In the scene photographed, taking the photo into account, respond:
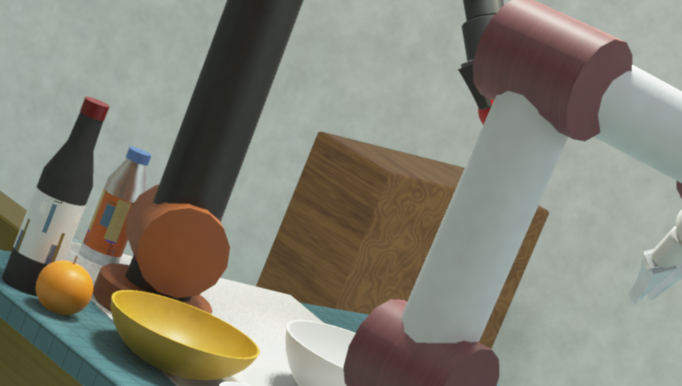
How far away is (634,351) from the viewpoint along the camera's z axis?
560.7cm

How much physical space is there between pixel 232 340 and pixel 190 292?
0.305 ft

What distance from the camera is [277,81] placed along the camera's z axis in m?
5.860

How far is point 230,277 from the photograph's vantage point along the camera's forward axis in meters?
5.927

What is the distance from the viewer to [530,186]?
83.28 inches

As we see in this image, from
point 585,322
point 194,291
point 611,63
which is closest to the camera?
point 611,63

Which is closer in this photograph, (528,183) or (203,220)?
(528,183)

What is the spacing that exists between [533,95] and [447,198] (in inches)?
102.27

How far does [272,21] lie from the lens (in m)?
2.574

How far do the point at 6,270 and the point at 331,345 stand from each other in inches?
15.62

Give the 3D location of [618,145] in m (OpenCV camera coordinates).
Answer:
(0.265, -0.045, 2.153)

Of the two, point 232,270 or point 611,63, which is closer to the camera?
point 611,63

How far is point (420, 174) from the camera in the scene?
4687 mm

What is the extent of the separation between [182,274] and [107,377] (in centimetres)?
25.9

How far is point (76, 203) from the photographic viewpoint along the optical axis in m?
2.549

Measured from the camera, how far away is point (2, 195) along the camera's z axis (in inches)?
167.09

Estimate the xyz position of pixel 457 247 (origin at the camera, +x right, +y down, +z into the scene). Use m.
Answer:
(0.110, 0.051, 2.123)
